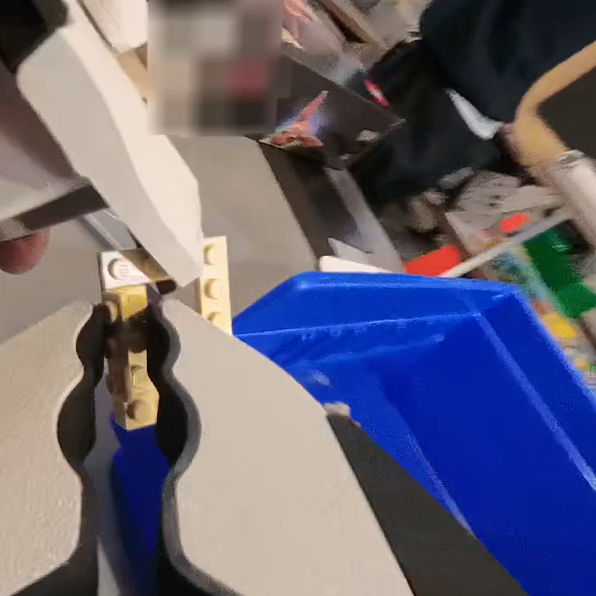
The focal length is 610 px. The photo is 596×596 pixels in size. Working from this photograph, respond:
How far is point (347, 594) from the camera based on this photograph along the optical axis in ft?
0.232

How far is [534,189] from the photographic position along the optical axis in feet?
15.116

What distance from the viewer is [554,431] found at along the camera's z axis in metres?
0.407

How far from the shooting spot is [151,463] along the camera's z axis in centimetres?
18.4

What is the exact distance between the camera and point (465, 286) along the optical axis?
1.082 feet

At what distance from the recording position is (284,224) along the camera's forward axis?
49.5cm

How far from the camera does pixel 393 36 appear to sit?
3.189 meters

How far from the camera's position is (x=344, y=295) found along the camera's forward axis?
0.703 ft

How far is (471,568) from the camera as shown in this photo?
78mm

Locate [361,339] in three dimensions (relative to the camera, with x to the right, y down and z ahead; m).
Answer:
(0.025, 0.020, 0.290)
